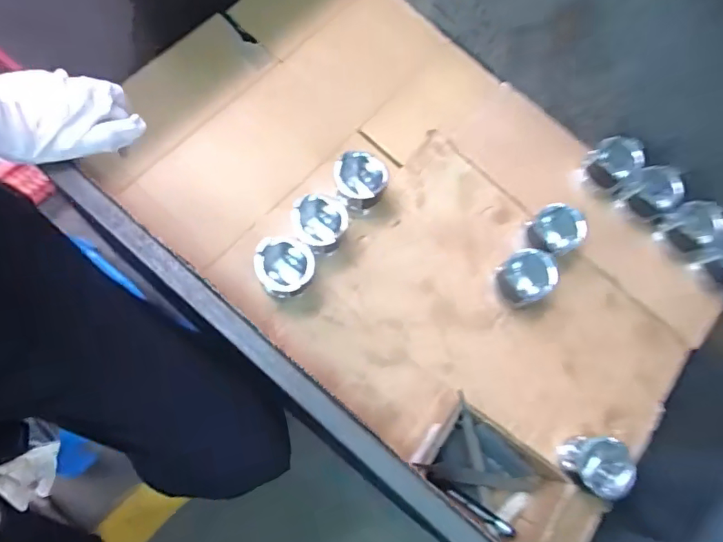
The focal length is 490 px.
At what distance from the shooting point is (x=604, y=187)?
2.910ft

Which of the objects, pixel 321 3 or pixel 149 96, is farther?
pixel 321 3

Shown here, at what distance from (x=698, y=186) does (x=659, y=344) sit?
267 mm

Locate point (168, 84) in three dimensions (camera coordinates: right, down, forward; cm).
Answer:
(-33.2, -32.0, 84.7)

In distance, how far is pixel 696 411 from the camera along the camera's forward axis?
920mm

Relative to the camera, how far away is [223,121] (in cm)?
86.5

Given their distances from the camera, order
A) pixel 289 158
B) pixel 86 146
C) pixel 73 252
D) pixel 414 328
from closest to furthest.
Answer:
pixel 86 146 < pixel 73 252 < pixel 414 328 < pixel 289 158

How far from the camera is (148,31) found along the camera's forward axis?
2.748 feet

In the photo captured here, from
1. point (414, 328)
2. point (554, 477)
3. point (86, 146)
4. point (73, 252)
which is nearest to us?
point (86, 146)

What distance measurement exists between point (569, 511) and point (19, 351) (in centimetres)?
76.0

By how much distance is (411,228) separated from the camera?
0.829 m

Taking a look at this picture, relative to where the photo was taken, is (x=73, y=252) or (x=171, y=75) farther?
(x=171, y=75)

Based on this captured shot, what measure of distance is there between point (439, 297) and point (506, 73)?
45.5cm

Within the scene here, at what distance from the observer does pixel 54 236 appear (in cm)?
47.8

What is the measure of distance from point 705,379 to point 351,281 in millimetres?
705

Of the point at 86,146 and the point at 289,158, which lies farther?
the point at 289,158

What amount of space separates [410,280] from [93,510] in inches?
29.16

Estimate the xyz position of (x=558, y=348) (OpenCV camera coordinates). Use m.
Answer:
(0.326, 0.127, 0.814)

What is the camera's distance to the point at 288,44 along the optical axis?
90.5 centimetres

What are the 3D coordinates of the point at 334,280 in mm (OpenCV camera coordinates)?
(-44, 15, 799)

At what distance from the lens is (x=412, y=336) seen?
2.590 feet

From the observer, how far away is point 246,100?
87.2 cm

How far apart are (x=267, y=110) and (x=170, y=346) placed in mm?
503
